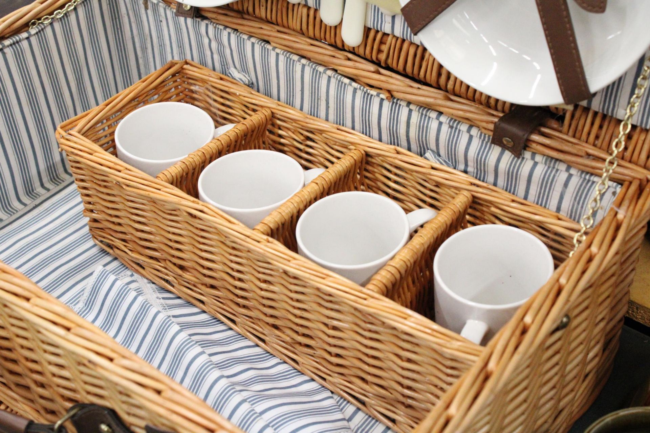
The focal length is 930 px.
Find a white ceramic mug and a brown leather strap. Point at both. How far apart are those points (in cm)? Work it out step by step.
White ceramic mug: at (355, 232), depth ≈ 75.5 cm
Brown leather strap: at (518, 127), depth ≈ 69.3 cm
Offset in the image plane ≈ 14.2 cm
Depth offset = 75.5 − 69.3 = 6.2 cm
Total distance = √(offset in the image plane² + depth offset²) = √(14.2² + 6.2²) = 15.5 cm
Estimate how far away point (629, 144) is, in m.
0.669
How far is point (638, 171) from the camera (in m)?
0.659
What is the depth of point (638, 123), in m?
0.651
